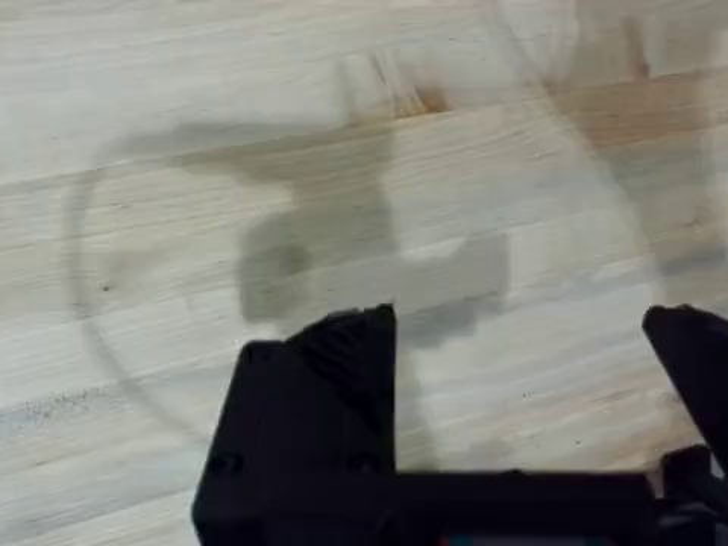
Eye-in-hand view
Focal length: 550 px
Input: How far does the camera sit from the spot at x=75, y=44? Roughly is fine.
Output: 35 cm
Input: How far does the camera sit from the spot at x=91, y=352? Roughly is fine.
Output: 38 cm
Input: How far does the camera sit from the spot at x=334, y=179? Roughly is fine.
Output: 39 cm
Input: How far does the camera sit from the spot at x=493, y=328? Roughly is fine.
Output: 42 cm
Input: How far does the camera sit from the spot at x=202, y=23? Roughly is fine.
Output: 36 cm
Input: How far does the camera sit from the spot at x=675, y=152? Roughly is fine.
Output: 43 cm
